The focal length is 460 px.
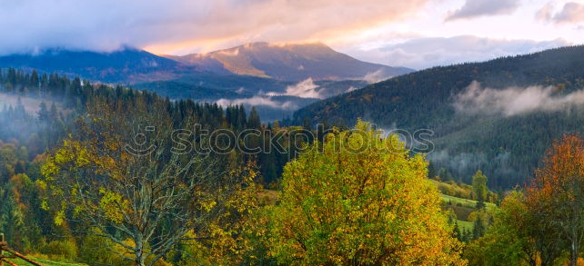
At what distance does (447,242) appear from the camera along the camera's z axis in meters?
31.1

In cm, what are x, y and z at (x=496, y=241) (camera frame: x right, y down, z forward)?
(2440, 1302, 5579)

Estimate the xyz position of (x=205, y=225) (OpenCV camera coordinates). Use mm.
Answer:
(-6340, 6774, 33302)

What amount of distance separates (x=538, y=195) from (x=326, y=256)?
34.9m

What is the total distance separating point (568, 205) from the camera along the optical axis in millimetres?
49768

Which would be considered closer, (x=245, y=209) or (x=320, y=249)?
(x=320, y=249)

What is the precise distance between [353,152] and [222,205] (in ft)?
33.3

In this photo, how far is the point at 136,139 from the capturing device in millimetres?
33625

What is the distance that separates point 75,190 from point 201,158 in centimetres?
1112

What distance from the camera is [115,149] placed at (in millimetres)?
31275

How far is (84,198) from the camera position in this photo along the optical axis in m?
31.2

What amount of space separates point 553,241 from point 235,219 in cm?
3646

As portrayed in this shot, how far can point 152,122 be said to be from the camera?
114 feet

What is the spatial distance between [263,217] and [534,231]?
35593 mm

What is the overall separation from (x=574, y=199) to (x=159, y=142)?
4295 cm

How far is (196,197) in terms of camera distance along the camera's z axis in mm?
35440

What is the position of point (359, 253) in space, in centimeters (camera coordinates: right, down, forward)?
(419, 755, 2870)

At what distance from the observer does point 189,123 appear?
120ft

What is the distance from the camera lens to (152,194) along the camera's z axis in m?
32.3
